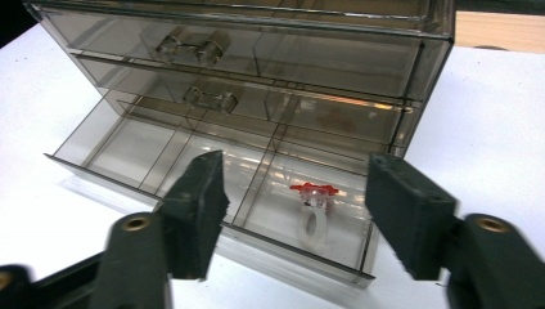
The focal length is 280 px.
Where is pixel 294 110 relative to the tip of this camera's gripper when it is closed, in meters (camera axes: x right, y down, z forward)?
(0.004, -0.033, 0.043)

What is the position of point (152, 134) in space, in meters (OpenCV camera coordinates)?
(-0.100, -0.017, 0.234)

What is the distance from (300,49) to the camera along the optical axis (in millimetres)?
125

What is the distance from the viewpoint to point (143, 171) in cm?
21.3

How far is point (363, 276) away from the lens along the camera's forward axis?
0.124 m

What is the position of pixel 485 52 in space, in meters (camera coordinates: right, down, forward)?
(0.180, -0.086, 0.232)

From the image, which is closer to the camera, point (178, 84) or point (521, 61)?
point (178, 84)

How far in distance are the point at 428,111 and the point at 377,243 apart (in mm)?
111

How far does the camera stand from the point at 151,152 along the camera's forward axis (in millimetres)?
223

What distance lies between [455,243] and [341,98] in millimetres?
87

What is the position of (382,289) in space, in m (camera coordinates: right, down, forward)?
(0.059, 0.071, 0.146)

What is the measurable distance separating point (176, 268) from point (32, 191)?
22.4cm

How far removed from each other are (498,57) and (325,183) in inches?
7.25

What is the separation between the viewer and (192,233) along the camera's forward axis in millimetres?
67

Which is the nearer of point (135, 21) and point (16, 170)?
point (135, 21)

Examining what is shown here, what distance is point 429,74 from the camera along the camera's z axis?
4.30 inches

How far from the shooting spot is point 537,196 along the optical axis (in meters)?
0.161

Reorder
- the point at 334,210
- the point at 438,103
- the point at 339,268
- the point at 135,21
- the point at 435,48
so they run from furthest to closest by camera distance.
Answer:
the point at 438,103 > the point at 334,210 > the point at 135,21 > the point at 339,268 > the point at 435,48

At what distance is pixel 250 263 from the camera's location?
0.164m

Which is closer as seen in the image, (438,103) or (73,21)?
(73,21)

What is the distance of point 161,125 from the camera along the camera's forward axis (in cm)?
23.7

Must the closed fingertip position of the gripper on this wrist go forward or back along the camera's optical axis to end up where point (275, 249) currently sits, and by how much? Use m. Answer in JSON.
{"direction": "forward", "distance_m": 0.044}

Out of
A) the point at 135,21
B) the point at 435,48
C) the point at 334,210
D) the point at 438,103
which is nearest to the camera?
the point at 435,48

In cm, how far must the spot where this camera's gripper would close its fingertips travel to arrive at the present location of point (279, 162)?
8.7

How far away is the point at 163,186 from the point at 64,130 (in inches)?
5.22

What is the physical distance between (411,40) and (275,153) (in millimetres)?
119

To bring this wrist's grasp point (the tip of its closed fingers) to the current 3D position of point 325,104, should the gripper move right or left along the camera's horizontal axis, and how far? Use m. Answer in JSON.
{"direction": "right", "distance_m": 0.019}
